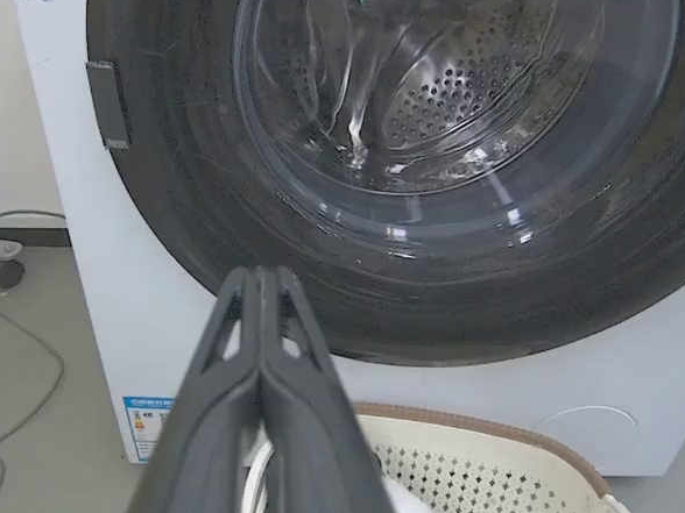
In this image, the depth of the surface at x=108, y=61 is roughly 37.4 cm.
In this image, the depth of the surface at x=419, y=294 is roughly 49.1 cm.
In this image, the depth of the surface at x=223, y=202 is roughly 44.9 cm.
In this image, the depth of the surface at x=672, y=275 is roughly 46.8 cm.
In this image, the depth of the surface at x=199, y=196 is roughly 43.9 cm.
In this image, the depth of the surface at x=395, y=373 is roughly 57.5 cm.
